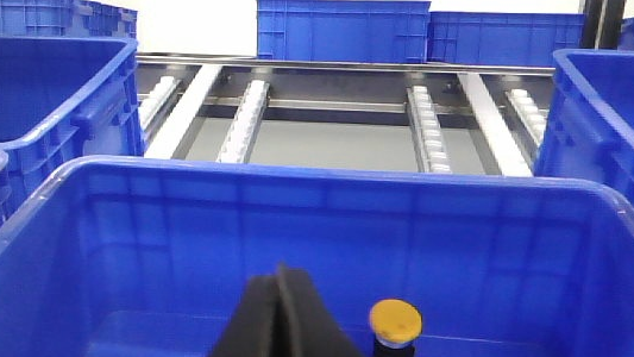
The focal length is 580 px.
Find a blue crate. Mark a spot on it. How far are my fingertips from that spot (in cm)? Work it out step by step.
Where the fingertips would meet: pixel (281, 317), depth ~ 11.7 cm
Blue crate: pixel (297, 30), depth ~ 147.1 cm
Forward = object depth - fingertip depth = 147.1 - 11.7 = 135.4 cm
Right of the fingertips ~ 7.7 cm
Down from the fingertips ~ -34.9 cm
Straight-line distance = sqrt(forward**2 + right**2 + down**2) = sqrt(135.4**2 + 7.7**2 + (-34.9)**2) = 140.0 cm
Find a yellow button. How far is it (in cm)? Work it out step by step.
Position in the image: (395, 319)
Opposite edges: (369, 321), (421, 321)
Size in the image = 421 - 369 = 52 px
True size ~ 3.8 cm
Depth = focal length * true size / size in the image = 580 * 3.8 / 52 = 42.4 cm
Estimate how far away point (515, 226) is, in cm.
45.8
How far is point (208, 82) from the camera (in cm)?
106.0
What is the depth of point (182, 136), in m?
0.870
